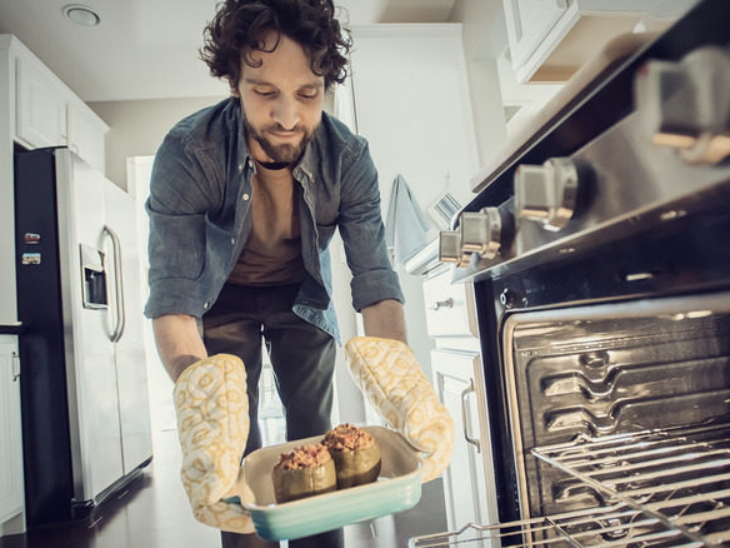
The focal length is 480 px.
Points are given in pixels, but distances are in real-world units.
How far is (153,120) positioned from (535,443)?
14.1ft

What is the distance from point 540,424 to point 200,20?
3396mm

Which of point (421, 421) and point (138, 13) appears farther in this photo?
point (138, 13)

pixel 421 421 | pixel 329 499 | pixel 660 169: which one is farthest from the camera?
pixel 421 421

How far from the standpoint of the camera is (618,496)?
50 cm

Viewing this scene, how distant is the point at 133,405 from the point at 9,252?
1095 millimetres

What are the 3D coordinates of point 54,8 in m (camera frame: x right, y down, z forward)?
(-1.88, -1.61, 2.98)

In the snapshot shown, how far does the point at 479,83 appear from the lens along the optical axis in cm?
281

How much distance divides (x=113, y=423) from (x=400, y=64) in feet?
8.38

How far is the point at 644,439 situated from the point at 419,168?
7.04 ft

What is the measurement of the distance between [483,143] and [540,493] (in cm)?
241

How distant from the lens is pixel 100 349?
2.60 meters

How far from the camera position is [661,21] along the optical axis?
0.31 metres

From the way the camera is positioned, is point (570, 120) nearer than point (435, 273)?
Yes

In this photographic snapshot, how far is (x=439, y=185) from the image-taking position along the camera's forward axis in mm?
2679

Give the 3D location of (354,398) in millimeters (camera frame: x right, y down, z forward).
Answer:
(-76, 942, 3641)

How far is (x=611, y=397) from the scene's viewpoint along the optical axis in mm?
737

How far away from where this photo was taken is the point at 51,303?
241 cm

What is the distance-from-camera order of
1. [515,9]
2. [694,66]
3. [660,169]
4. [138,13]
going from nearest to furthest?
[694,66] → [660,169] → [515,9] → [138,13]

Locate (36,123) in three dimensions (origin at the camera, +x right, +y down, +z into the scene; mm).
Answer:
(-1987, -914, 2980)

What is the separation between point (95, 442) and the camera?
2.45 metres

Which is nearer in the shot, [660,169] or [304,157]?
[660,169]

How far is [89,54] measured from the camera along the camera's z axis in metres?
3.47
